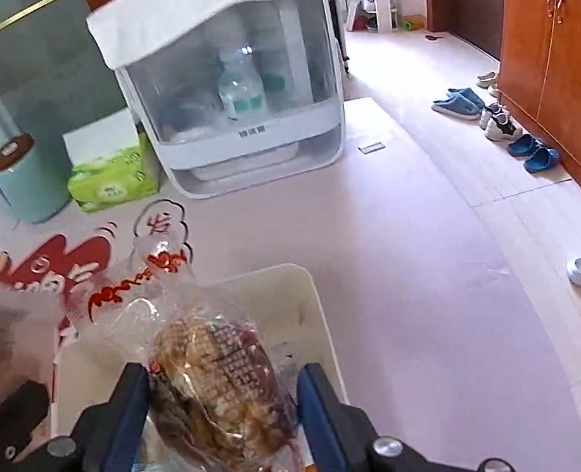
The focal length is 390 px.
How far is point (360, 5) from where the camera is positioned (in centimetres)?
271.4

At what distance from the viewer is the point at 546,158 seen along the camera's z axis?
1.514m

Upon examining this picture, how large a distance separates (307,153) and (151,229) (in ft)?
0.791

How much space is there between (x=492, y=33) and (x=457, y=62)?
41.6 cm

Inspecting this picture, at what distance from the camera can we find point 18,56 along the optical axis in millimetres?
464

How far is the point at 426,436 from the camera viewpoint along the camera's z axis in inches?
11.90

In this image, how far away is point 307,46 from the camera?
0.415 m

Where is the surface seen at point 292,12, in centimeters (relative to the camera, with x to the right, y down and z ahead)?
(1.2, -24.6, 37.9)

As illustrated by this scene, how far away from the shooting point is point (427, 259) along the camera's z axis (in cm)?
42.6

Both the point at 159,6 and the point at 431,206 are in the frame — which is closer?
the point at 159,6

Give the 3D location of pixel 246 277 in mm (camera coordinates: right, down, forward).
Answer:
(-38, 36, 332)

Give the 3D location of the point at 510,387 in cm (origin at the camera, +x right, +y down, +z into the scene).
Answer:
(22.5, 13.9, 31.8)

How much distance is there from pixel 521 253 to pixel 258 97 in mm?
1231

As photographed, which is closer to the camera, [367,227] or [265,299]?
[265,299]

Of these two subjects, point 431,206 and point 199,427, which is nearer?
point 199,427

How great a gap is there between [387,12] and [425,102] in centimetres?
122.8

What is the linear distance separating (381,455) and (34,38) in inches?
26.49

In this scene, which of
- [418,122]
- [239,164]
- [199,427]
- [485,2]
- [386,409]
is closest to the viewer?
[199,427]

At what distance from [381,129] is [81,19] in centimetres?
49.9

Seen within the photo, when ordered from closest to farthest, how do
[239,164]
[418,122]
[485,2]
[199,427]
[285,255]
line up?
[199,427] → [285,255] → [239,164] → [418,122] → [485,2]

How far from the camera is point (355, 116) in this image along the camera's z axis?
62.5 cm

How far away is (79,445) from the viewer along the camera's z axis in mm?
68

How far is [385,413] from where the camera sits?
322mm
